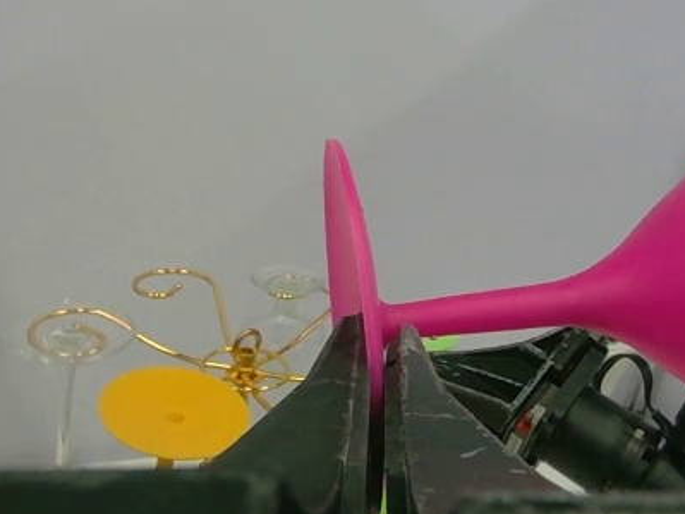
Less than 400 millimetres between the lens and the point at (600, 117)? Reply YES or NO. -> NO
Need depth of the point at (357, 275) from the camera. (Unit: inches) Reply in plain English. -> The point at (357, 275) has a depth from the camera of 5.5 inches.
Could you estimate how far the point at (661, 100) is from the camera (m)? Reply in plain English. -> Looking through the camera, the point at (661, 100) is about 0.987 metres away.
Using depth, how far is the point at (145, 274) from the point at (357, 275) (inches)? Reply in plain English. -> The distance of the point at (145, 274) from the point at (357, 275) is about 27.7 inches.
